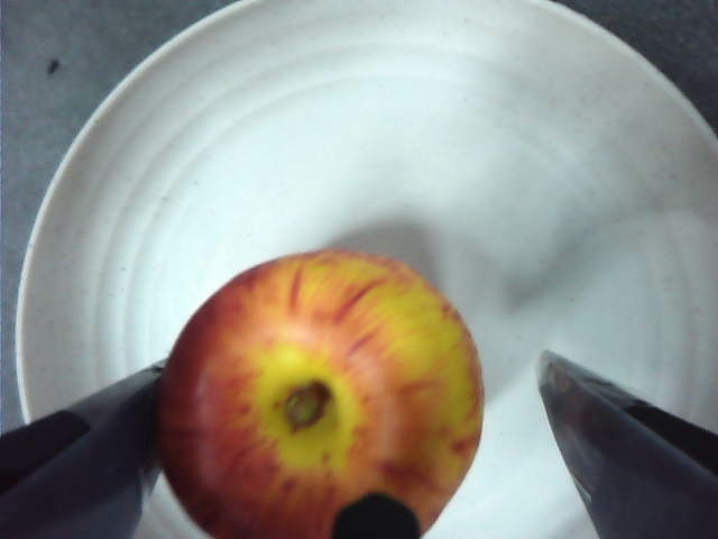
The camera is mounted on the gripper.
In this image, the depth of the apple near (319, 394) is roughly nine centimetres.
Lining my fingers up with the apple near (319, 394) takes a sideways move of one centimetre to the left.
